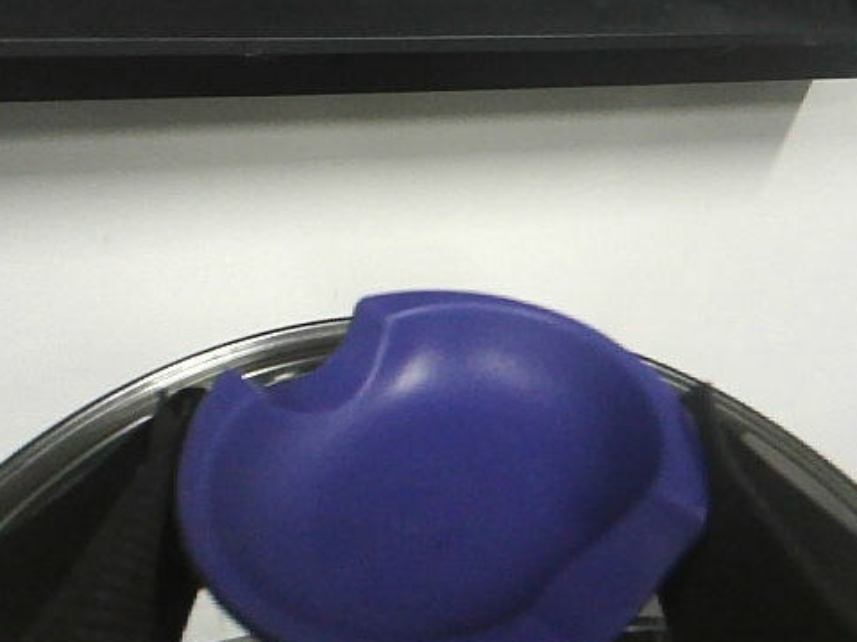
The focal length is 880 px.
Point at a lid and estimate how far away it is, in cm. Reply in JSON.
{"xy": [473, 490], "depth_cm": 10.5}
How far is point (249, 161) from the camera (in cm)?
40.2
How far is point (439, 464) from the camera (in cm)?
10.6
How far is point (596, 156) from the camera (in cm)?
45.9
